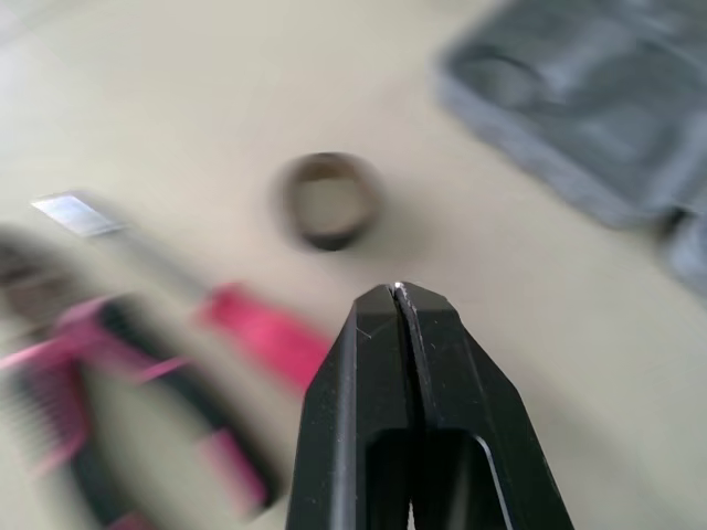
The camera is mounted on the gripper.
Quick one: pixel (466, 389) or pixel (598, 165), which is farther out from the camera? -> pixel (598, 165)
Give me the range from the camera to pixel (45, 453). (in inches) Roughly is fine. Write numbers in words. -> six inches
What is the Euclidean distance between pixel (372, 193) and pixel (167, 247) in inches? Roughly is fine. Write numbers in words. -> four inches
